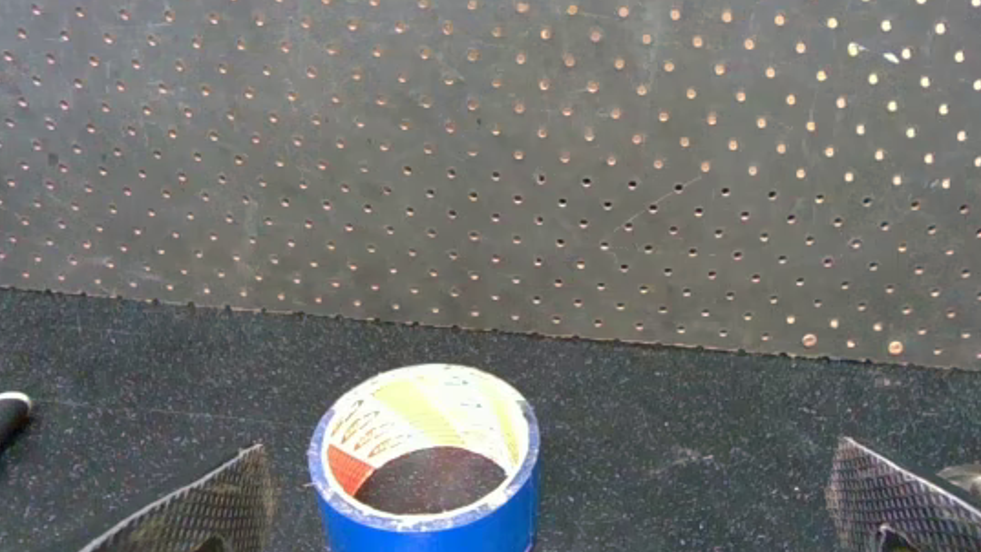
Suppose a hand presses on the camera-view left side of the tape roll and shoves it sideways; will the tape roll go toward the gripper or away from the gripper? toward the gripper
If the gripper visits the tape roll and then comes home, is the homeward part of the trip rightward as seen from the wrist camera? yes
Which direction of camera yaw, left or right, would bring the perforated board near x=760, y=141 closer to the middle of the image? right
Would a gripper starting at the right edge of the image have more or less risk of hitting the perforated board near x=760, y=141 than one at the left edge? more
